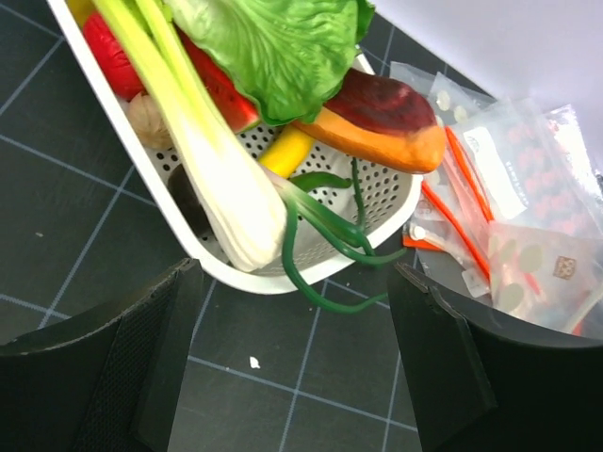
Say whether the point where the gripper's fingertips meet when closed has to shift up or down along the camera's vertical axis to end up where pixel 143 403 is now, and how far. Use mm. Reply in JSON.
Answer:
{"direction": "down", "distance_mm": 27}

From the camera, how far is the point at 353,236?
9.93 inches

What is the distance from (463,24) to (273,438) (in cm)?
58.9

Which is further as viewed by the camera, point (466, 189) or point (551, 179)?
point (551, 179)

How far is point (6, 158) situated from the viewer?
279 mm

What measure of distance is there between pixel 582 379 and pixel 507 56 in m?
0.649

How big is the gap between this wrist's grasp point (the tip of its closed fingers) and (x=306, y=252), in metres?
0.191

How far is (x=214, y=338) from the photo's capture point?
0.309m

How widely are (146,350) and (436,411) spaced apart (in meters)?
0.079

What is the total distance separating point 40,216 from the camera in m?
0.278

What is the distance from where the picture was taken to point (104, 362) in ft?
0.248

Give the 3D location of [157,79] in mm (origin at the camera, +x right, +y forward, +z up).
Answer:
(-98, 249, 101)

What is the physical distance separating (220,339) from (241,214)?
5.07 inches

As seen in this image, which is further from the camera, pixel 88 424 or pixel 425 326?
pixel 425 326

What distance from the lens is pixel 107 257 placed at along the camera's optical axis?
290mm

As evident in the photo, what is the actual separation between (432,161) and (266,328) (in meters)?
0.201

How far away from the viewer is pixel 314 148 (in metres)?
0.403

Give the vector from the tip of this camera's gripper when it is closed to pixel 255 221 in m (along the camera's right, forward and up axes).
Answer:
(-0.027, 0.091, 0.022)

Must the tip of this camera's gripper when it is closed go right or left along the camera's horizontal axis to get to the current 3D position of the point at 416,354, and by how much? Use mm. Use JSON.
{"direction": "right", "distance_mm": 39}

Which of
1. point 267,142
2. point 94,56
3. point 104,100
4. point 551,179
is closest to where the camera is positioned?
point 104,100

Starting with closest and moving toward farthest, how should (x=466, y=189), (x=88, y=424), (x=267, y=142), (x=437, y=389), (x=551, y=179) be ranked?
(x=88, y=424) → (x=437, y=389) → (x=267, y=142) → (x=466, y=189) → (x=551, y=179)

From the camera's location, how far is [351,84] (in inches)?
13.27

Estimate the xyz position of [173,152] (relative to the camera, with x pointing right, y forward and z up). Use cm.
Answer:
(-11.6, 33.2, 6.8)

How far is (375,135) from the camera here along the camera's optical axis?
0.312 m

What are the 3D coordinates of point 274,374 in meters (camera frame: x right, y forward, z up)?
(-0.024, 0.322, -0.128)

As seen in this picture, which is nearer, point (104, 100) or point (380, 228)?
point (104, 100)

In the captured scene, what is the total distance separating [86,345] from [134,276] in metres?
0.244
